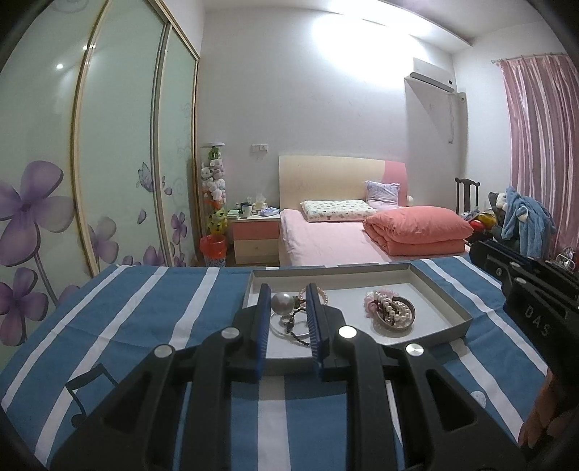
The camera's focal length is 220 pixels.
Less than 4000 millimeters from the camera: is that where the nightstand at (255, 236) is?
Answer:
Yes.
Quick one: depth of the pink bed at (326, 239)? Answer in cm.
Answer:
151.1 centimeters.
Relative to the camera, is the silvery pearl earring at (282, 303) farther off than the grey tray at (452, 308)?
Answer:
No.
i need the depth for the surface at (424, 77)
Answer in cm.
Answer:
183.8 centimeters.
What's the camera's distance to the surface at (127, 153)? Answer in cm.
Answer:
94.4 centimeters.
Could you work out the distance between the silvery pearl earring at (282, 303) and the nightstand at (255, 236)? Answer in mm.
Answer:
1939 millimeters.
